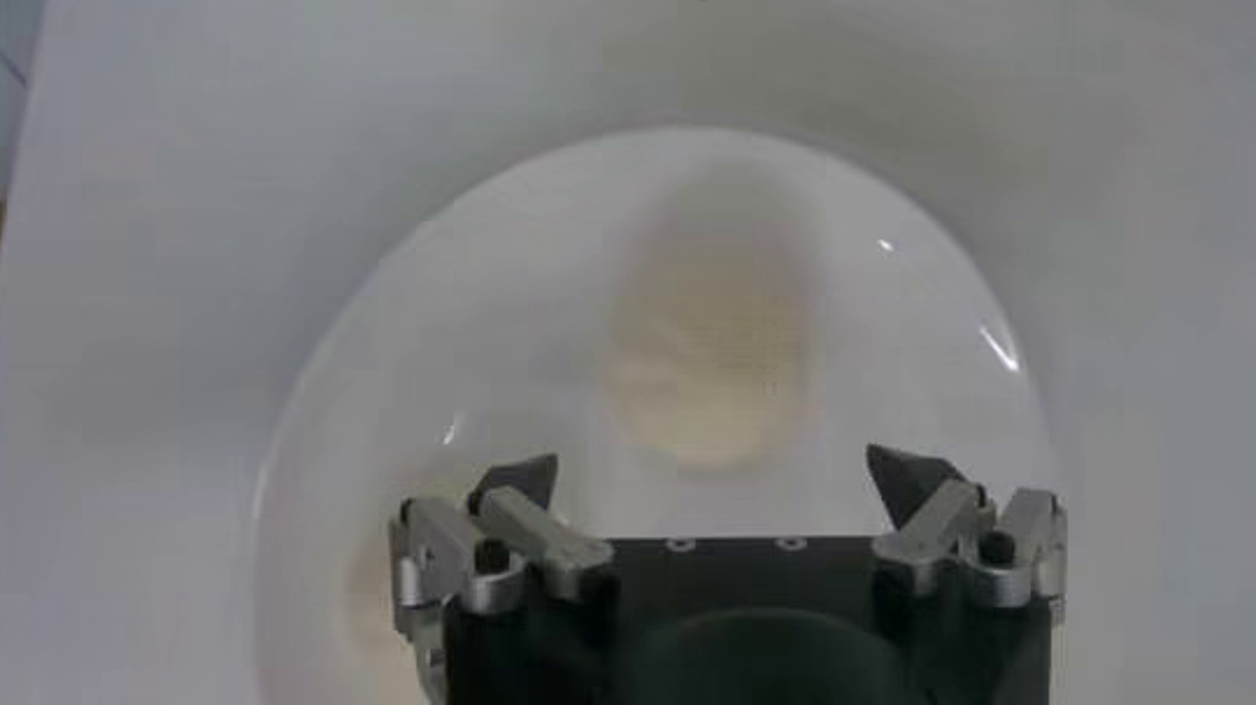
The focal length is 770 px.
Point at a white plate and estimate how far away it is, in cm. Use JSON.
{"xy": [529, 331], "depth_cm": 28.4}
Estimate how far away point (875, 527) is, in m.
0.329
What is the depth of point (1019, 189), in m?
0.354
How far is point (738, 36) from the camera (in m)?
0.315
